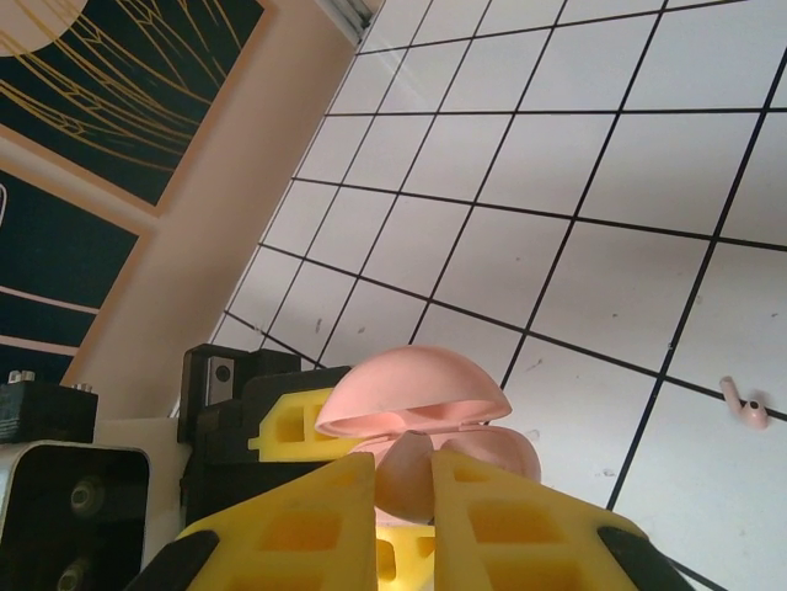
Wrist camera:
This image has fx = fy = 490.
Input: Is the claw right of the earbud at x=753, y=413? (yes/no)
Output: No
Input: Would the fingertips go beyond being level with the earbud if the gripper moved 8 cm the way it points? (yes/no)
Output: No
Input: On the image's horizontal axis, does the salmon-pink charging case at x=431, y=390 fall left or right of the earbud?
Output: Left
